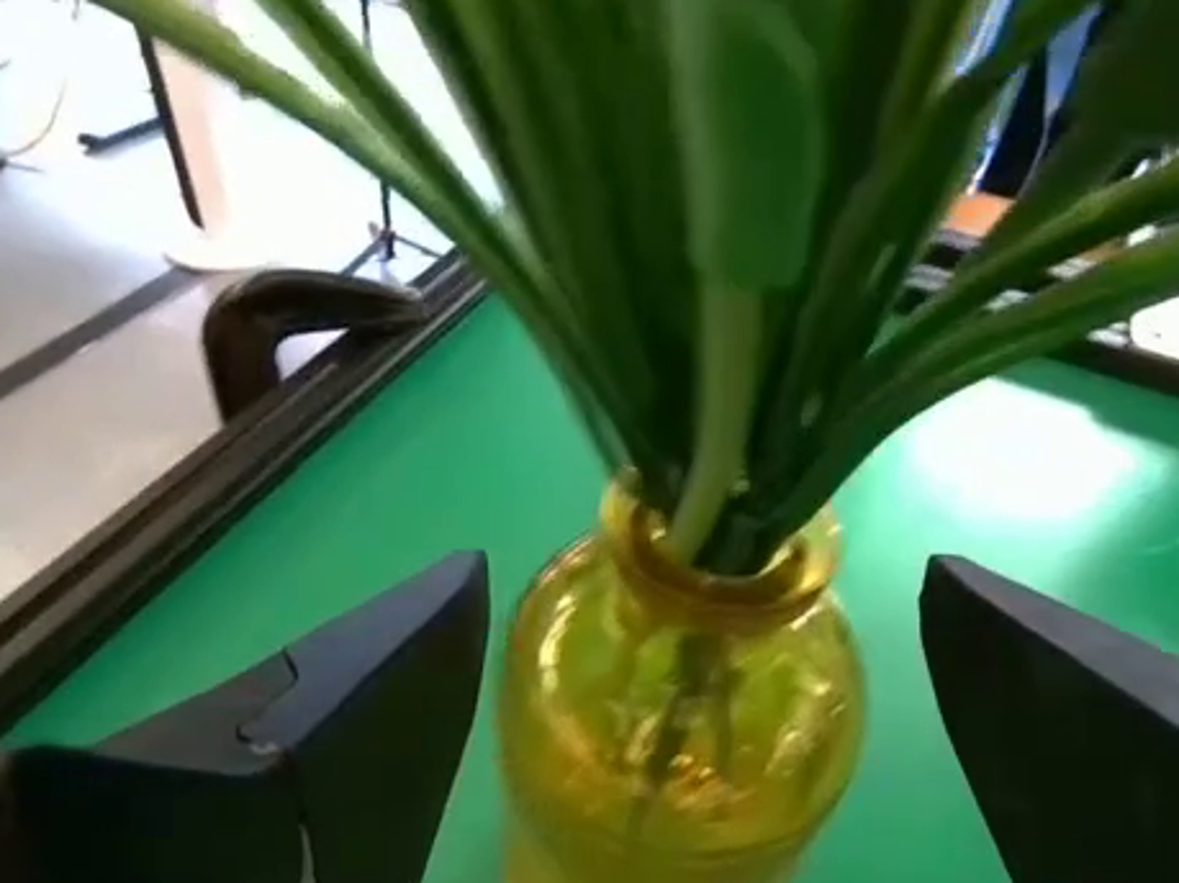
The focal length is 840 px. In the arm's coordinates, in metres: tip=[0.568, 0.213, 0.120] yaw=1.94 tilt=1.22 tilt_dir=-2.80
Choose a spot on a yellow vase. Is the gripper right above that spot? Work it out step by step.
Yellow vase: pixel (676, 707)
Going straight down, the gripper lands: below the picture
Error right in the picture ≈ -0.004 m
Error up in the picture ≈ -0.014 m (as if seen from straight overhead; perspective puts the point's pixel above the landing spot)
Picture right, in the arm's axes = (cos(yaw), sin(yaw)) = (cos(1.94), sin(1.94)) = (-0.361, 0.933)
Picture up, in the arm's axes = (-sin(yaw), cos(yaw)) = (-0.933, -0.361)
Move = error right * picture right + error up * picture up = -0.004 * (-0.361, 0.933) + (-0.014) * (-0.933, -0.361) = (0.015, 0.001) m
New position = tip + move = (0.568, 0.213) + (0.015, 0.001) = (0.583, 0.214) m
Distance to move = sqrt(0.015^2 + 0.001^2) = 0.015 m
Lined up (within 0.02 m)? 0.015 < 0.02, so yes
